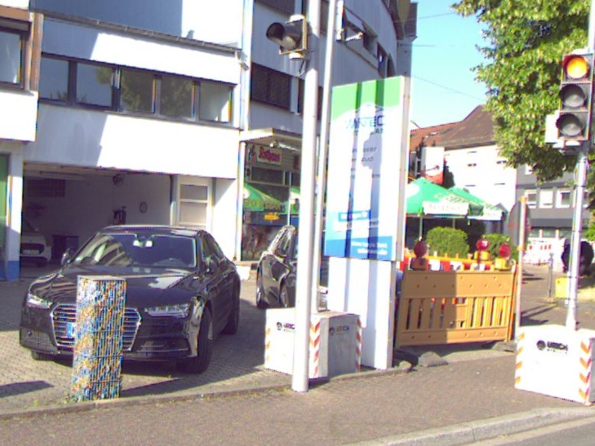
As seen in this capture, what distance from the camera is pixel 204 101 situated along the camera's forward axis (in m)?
22.2

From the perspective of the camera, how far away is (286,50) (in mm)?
7362

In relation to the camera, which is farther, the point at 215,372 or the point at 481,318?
the point at 481,318

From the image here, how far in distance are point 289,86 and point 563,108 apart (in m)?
16.1

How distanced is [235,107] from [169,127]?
2.17 m

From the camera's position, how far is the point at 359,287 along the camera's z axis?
360 inches

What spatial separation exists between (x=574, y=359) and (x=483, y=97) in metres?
11.2

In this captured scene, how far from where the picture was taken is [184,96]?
22652mm

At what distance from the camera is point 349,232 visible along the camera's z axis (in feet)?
30.3

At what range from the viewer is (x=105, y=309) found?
6363 mm

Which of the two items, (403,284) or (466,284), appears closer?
(403,284)

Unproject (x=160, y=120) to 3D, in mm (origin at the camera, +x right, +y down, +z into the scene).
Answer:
(-3473, -2517, 20137)

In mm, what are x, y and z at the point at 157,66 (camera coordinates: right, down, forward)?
(-3566, -3813, 20111)

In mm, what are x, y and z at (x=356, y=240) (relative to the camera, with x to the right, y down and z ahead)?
(612, 190, 9109)

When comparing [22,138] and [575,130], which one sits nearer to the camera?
[575,130]

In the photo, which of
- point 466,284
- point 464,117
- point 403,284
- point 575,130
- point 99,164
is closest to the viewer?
point 575,130

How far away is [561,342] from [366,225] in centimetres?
219

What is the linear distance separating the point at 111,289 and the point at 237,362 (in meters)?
2.42

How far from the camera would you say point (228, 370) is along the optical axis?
8.01 m

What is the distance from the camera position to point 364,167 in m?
9.08

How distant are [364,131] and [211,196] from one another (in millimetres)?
13292

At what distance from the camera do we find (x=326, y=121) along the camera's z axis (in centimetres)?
951

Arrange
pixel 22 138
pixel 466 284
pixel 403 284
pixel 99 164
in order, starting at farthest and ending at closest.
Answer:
pixel 99 164, pixel 22 138, pixel 466 284, pixel 403 284
